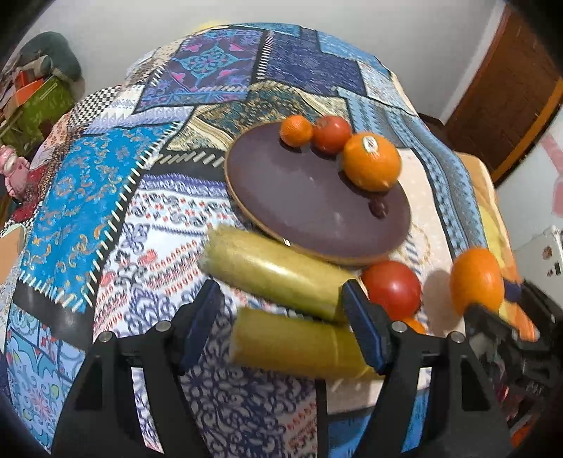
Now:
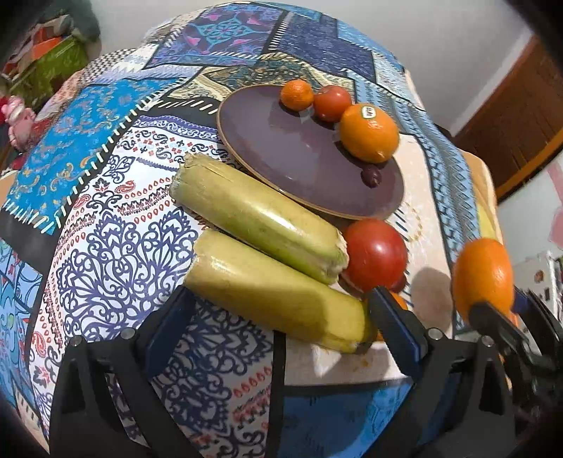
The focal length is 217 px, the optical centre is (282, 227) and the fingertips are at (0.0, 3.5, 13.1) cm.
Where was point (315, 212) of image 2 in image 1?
[335, 264]
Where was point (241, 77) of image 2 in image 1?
[236, 116]
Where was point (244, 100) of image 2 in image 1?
[248, 149]
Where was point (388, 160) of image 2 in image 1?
[393, 186]
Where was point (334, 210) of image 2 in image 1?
[352, 257]
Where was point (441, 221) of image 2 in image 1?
[447, 235]
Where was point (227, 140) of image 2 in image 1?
[239, 198]
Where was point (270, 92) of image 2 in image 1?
[270, 133]
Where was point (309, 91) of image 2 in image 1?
[308, 126]
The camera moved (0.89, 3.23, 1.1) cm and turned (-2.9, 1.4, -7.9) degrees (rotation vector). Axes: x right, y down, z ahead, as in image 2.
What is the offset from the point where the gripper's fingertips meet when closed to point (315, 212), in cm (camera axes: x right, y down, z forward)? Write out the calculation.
In image 1: (335, 264)
Lens distortion: small
Without the rotation = (335, 264) rotated by (2.9, -1.4, 7.9) degrees = (324, 259)
Shift in y = 259 - 212 = 47 px
Pixels from centre = 259 - 227 = 32 px
Depth = (focal length · move down - pixels from centre · move ahead) / shift = (217 · 3.23 - 32 · 1.1) / 47 = (700.91 - 35.2) / 47 = 665.71 / 47 = 14.2 cm
Right of the camera = (x - centre x) · depth / focal length = (315 - 282) · 14.2 / 217 = 2.2 cm
Down from the camera = (y - centre y) · depth / focal length = (212 - 227) · 14.2 / 217 = -1.0 cm
Offset = (right, down, depth) - fingertips = (2.2, -1.0, 14.2) - (0.0, 3.5, 13.1) = (2.2, -4.5, 1.1) cm
Between the fingers? no
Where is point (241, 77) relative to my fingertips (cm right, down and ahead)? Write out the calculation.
In image 1: (236, 116)
Lens distortion: too large to triangulate
Estimated depth ≈ 22.5 cm
Right of the camera ≈ -5.2 cm
Down from the camera ≈ -19.1 cm
Offset = (right, down, depth) - fingertips = (-5.2, -19.1, 22.5) - (0.0, 3.5, 13.1) = (-5.2, -22.6, 9.4) cm
Between the fingers? no
